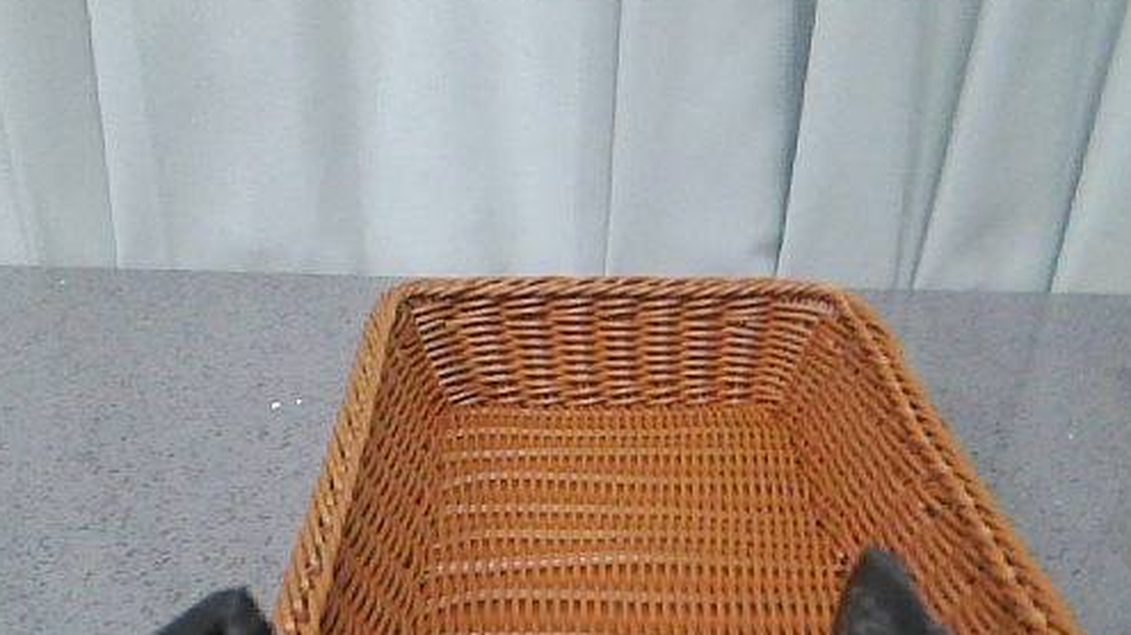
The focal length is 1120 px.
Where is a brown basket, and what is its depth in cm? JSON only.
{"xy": [645, 549], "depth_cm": 46.7}
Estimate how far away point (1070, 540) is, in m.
0.506
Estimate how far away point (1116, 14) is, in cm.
68.6
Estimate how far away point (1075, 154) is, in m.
0.731
